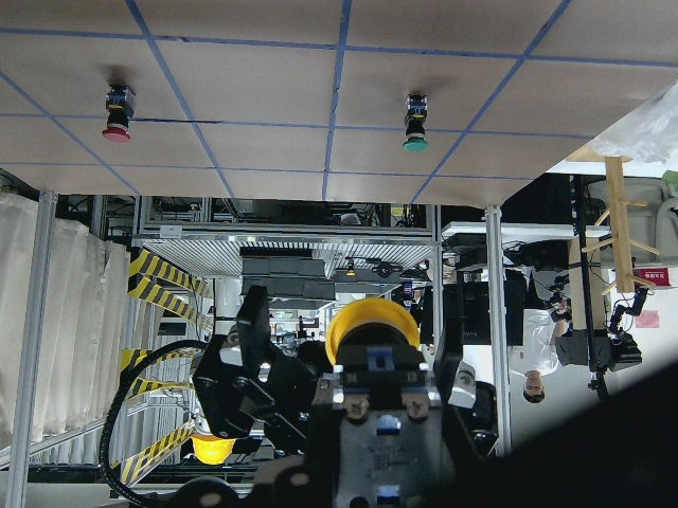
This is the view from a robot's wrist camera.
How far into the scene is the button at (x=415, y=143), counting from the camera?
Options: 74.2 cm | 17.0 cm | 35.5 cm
74.2 cm
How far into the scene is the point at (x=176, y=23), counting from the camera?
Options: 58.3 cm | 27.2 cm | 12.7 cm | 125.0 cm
58.3 cm
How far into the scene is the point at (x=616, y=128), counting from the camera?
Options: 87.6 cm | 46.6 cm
87.6 cm
